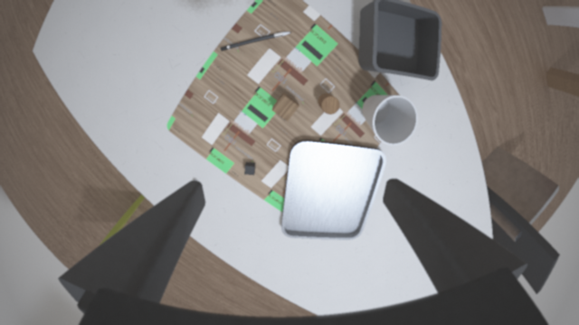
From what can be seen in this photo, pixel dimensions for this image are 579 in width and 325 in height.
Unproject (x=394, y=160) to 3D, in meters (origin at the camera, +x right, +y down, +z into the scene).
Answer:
(0.233, -0.005, 0.463)

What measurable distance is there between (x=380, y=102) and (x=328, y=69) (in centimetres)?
11.9

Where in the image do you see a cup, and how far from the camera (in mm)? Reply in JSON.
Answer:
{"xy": [391, 117], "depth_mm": 403}

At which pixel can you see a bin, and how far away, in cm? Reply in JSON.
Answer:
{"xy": [400, 39], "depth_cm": 35.1}

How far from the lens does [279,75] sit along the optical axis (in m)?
0.386

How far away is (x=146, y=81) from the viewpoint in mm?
377

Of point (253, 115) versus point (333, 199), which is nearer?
point (253, 115)

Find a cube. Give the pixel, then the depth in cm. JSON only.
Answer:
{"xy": [285, 106], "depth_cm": 37.7}

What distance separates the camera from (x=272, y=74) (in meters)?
0.385

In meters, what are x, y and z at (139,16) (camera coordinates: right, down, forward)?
(-0.303, -0.295, 0.317)

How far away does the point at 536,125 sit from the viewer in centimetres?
133.4

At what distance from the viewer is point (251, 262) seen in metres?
0.585

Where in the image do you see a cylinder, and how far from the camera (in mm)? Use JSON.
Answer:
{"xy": [328, 104], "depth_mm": 368}

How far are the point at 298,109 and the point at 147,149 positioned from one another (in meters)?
0.347

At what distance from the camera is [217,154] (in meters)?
0.447

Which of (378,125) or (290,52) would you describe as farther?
(378,125)

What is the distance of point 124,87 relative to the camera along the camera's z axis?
37.7cm

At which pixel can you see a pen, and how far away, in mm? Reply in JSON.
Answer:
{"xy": [253, 41], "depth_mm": 351}

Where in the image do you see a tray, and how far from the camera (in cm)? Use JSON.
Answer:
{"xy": [330, 189], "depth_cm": 48.3}

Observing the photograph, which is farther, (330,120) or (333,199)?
(333,199)

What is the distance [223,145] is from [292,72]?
0.196 meters

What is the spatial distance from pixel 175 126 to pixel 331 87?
0.321 meters

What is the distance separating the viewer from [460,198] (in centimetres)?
51.8
